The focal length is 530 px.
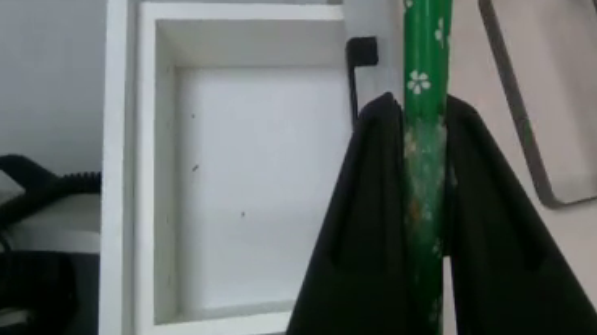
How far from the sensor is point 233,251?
0.547m

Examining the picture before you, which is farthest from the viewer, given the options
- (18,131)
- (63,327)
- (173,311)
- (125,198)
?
(18,131)

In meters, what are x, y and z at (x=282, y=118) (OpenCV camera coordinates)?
(-0.014, -0.051, 0.570)

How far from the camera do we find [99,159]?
0.910 meters

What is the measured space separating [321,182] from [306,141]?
4.5cm

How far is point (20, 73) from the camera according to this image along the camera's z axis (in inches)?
37.56

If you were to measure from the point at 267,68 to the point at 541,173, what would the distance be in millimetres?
432

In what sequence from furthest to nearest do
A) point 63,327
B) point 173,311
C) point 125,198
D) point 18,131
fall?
point 18,131
point 63,327
point 173,311
point 125,198

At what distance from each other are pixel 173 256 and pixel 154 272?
64mm

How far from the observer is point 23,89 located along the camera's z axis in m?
0.942

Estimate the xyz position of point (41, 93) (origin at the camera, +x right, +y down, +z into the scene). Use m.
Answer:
(-0.412, -0.124, 0.936)

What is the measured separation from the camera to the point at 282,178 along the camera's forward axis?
56.1 centimetres

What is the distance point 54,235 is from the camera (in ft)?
2.112

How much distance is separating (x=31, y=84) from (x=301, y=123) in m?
0.580

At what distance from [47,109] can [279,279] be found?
57.4 centimetres

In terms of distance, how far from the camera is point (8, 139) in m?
0.929

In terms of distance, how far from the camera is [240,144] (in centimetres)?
56.5

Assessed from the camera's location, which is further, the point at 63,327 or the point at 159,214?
the point at 63,327

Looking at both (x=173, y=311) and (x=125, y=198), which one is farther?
(x=173, y=311)

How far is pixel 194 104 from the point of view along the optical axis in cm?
56.9

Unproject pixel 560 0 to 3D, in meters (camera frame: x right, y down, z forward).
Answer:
(0.100, -0.063, 0.186)

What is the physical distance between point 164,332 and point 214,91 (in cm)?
24.6
